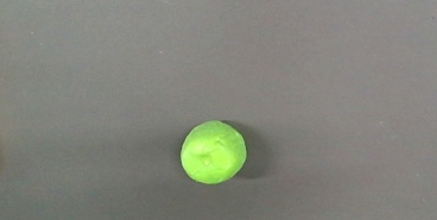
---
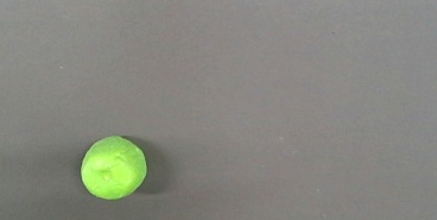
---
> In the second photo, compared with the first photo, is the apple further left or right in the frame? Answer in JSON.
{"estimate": "left"}
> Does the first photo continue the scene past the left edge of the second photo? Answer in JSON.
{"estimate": "yes"}
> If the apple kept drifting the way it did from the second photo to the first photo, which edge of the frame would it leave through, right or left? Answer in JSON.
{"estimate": "right"}
